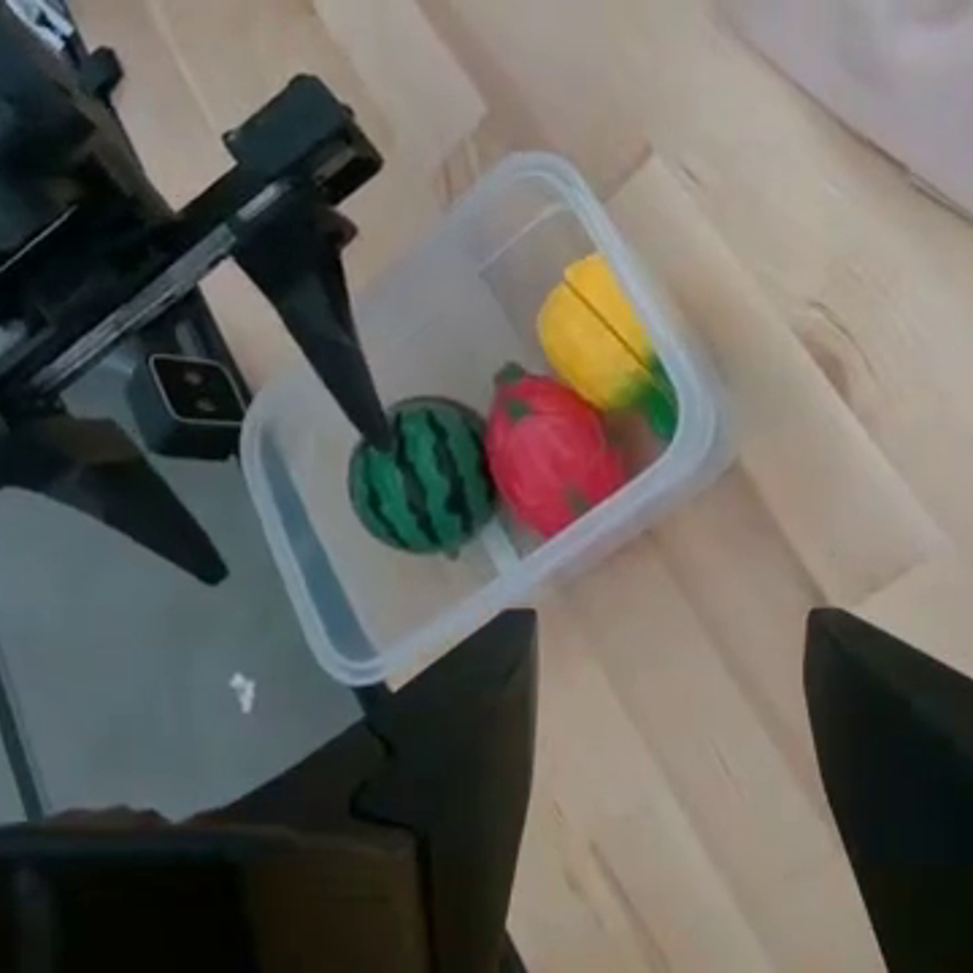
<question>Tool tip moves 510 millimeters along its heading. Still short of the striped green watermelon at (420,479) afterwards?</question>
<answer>no</answer>
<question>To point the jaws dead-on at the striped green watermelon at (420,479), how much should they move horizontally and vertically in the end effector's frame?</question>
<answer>left 81 millimeters, down 57 millimeters</answer>
